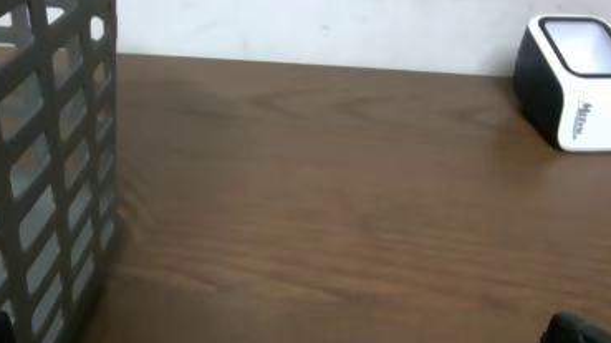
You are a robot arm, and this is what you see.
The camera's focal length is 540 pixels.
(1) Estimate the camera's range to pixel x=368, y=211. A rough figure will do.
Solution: Around 402 millimeters.
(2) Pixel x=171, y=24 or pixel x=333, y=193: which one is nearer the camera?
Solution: Pixel x=333, y=193.
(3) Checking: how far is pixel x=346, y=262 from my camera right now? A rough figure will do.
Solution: Around 355 millimeters.
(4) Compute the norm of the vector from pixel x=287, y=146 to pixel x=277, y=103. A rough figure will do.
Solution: Around 80 millimeters.
